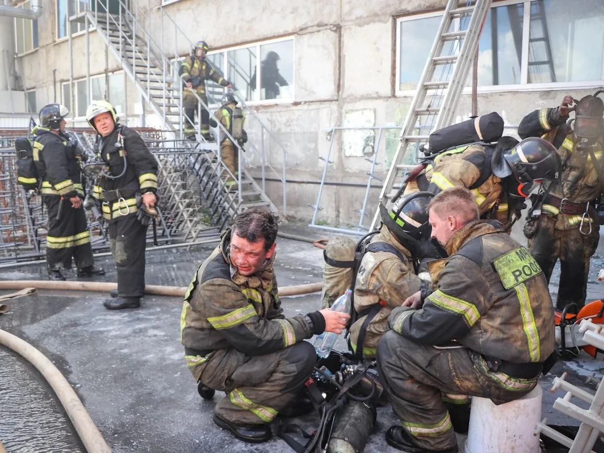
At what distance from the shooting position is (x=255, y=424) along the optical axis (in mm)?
3066

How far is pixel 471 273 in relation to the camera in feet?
8.41

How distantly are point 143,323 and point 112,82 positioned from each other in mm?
11984

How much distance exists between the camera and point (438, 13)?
27.3ft

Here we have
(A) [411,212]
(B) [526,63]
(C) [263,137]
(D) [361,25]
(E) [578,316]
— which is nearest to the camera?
(A) [411,212]

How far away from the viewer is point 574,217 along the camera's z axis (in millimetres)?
4812

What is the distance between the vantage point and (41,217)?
8.64 m

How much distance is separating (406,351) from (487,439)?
1.85 feet

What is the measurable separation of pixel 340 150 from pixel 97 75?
891cm

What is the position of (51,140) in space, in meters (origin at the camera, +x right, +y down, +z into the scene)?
(-2.77, -0.96, 6.11)

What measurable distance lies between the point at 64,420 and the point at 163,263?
13.6 ft

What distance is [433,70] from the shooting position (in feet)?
22.3

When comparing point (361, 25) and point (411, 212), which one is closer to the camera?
point (411, 212)

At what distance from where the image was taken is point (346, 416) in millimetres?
2906

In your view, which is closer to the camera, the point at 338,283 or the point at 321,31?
the point at 338,283

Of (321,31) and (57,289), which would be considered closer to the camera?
(57,289)

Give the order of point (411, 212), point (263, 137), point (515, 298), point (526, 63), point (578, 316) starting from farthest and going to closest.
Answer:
1. point (263, 137)
2. point (526, 63)
3. point (578, 316)
4. point (411, 212)
5. point (515, 298)

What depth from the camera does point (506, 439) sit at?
2.69 meters

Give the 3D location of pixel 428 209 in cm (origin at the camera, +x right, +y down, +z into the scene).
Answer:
(71, -9, 311)

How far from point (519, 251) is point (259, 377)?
1490 millimetres

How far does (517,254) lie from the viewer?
2.61m

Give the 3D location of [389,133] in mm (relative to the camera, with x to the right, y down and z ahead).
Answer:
(1415, -1500, 8934)

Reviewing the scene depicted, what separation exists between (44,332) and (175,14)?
9.77 m
